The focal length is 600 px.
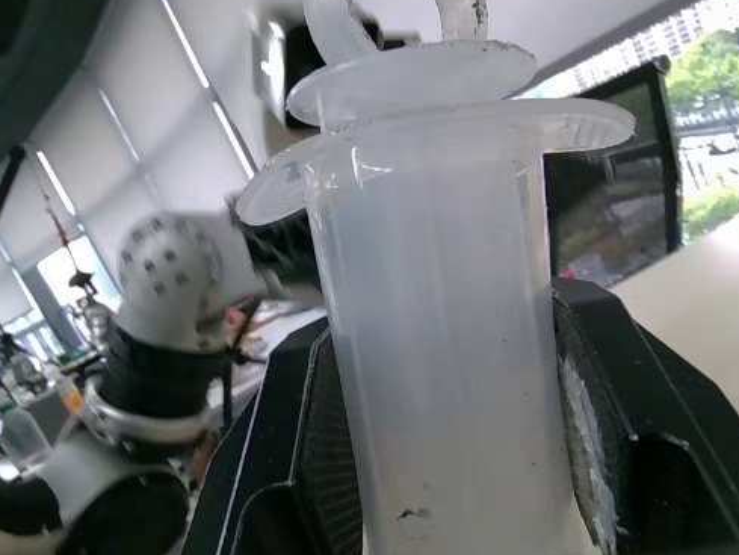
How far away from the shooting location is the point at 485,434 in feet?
0.266

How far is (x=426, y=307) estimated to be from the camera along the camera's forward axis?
78 mm

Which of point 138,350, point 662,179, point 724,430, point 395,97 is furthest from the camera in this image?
point 662,179

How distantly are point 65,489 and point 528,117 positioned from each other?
0.304 metres

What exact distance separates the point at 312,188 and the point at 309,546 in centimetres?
4.5

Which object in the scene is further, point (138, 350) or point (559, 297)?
point (138, 350)

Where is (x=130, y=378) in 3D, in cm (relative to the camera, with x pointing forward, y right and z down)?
(29.7, -11.8, 5.0)

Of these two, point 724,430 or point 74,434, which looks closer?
point 724,430

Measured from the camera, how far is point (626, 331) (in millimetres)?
71

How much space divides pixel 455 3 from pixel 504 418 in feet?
0.187

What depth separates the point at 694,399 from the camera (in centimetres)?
6.2

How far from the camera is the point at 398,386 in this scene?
0.266 feet

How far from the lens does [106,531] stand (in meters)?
0.290

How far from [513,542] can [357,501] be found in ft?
0.076

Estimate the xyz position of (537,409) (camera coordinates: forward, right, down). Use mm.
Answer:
(82, 23, 18)

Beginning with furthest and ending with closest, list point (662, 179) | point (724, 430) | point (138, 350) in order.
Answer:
1. point (662, 179)
2. point (138, 350)
3. point (724, 430)

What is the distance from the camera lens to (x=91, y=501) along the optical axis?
286mm

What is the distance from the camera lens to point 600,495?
0.070m

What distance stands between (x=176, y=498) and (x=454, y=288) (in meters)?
0.278

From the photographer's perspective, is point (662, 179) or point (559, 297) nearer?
point (559, 297)

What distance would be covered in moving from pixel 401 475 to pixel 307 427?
0.072 feet

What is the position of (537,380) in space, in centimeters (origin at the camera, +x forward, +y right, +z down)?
(8.1, 2.3, 1.4)

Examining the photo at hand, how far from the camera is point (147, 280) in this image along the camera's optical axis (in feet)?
0.941
